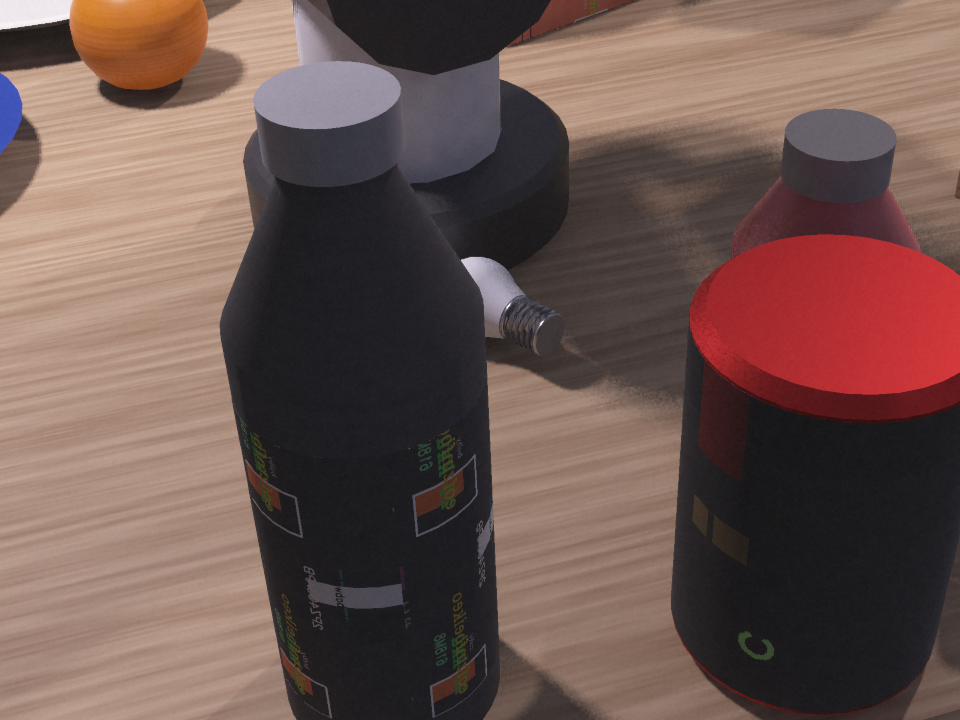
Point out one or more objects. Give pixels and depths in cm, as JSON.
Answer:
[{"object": "can", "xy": [818, 471], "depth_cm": 32.3}, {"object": "bulb", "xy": [514, 309], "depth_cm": 49.6}]

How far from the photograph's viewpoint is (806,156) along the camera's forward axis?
0.380 metres

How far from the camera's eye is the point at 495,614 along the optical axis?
372 mm

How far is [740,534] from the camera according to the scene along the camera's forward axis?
34.7 cm

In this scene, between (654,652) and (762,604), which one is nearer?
(762,604)

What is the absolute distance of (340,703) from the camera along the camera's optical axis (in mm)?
359

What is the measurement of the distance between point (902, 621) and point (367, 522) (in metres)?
0.141

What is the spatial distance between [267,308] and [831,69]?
45.9cm

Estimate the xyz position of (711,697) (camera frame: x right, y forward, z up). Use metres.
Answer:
(0.063, 0.385, -0.092)

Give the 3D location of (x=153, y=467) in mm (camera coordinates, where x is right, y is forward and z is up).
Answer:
(-109, 469, -36)

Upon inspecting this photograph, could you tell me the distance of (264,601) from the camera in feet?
1.375

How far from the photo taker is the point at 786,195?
0.394 m

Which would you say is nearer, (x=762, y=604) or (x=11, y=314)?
(x=762, y=604)

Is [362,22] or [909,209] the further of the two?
[909,209]

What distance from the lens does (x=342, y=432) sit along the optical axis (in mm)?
302

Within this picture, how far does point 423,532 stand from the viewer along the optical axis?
325mm

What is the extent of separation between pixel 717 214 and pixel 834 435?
277 mm

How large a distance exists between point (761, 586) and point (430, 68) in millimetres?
231
